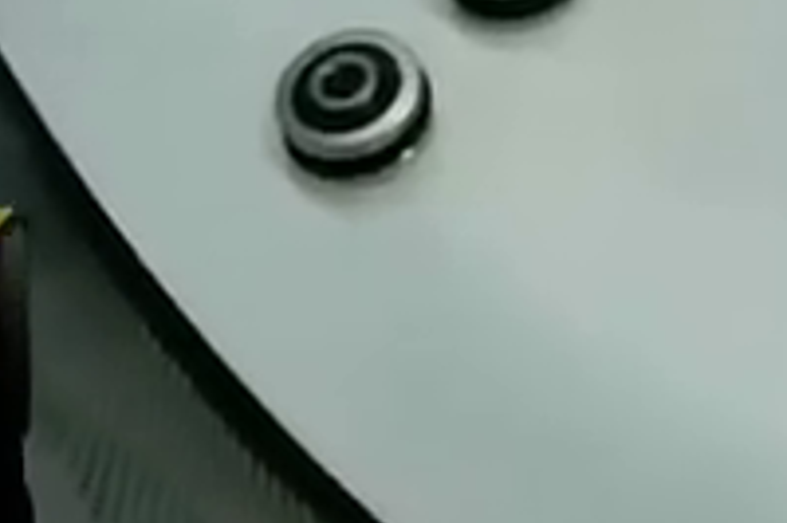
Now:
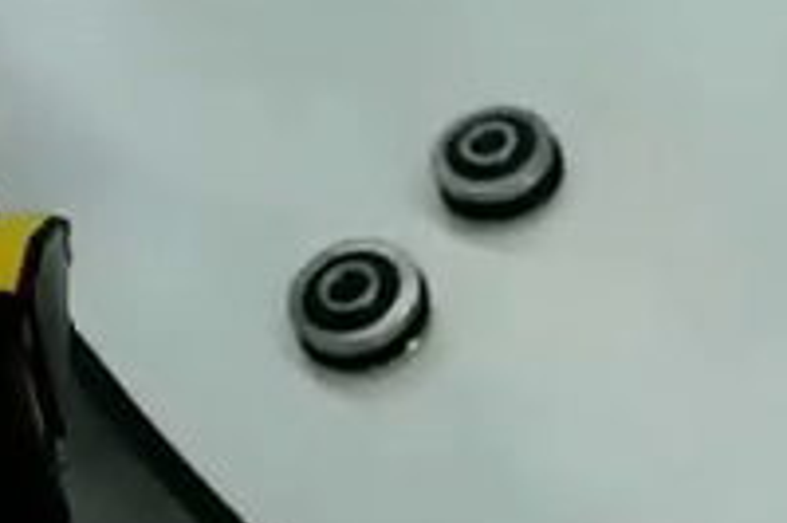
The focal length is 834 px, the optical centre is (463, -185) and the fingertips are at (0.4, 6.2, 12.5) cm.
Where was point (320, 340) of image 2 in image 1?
[308, 141]
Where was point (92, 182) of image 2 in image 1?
out of view
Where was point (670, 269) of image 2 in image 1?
[694, 93]
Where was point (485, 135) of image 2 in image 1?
out of view
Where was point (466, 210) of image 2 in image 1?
[477, 5]
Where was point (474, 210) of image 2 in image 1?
[486, 6]
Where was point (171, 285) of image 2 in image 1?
[152, 82]
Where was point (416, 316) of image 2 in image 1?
[415, 120]
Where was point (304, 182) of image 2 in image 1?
out of view
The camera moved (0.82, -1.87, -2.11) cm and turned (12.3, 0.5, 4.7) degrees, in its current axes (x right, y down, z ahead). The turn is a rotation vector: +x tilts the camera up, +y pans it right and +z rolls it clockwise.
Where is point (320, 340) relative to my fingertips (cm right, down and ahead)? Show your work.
Match in image 1: (308, 141)
Lens distortion: too large to triangulate
Estimated depth ≈ 20.9 cm
Right of the camera ≈ -4.2 cm
Down from the camera ≈ 15.5 cm
Offset = (right, down, depth) - fingertips = (-4.2, 15.5, 20.9) - (0.4, 6.2, 12.5) = (-4.6, 9.3, 8.4) cm
Between the fingers? no
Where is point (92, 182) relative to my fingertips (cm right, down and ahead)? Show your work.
Match in image 1: out of view, so can't triangulate
Estimated depth ≈ 30.6 cm
Right of the camera ≈ -15.8 cm
Down from the camera ≈ 15.7 cm
Offset = (right, down, depth) - fingertips = (-15.8, 15.7, 30.6) - (0.4, 6.2, 12.5) = (-16.2, 9.5, 18.1) cm
Between the fingers? no
